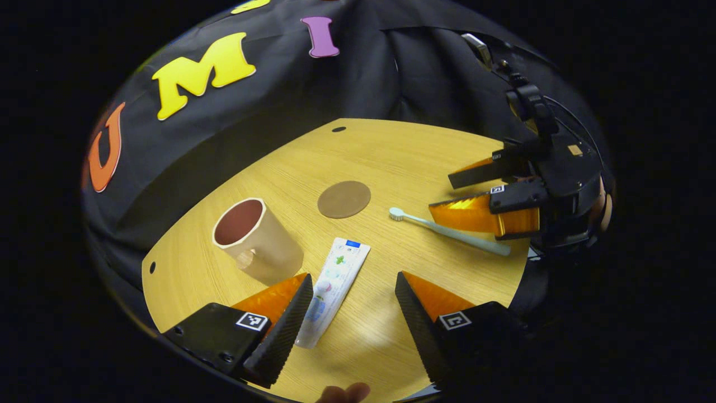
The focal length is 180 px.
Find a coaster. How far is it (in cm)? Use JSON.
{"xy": [344, 199], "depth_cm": 29.4}
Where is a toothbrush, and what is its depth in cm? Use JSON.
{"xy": [498, 248], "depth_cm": 16.3}
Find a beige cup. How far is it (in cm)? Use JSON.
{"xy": [249, 233], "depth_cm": 13.8}
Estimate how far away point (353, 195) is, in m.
0.299
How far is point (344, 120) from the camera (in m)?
0.691
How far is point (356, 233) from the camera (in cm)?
23.7
